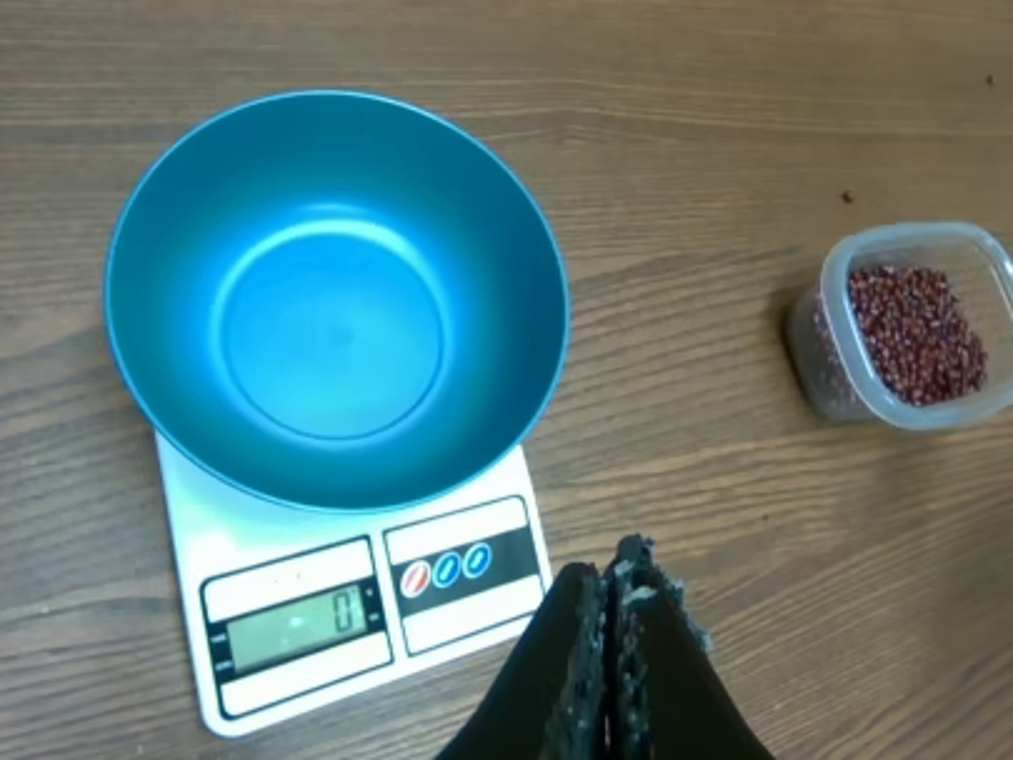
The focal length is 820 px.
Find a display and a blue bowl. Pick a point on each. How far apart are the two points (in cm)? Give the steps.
Display: at (311, 623), depth ≈ 33.4 cm
Blue bowl: at (341, 298), depth ≈ 36.3 cm
Gap across the image ≈ 13.5 cm
Depth gap = 36.3 - 33.4 = 2.9 cm
Total distance = √(gap across the image² + depth gap²) = √(13.5² + 2.9²) = 13.8 cm
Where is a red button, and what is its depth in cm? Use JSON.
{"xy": [418, 576], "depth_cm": 35.8}
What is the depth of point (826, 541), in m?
0.481
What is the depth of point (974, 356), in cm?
53.1
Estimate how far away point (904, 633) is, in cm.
48.5
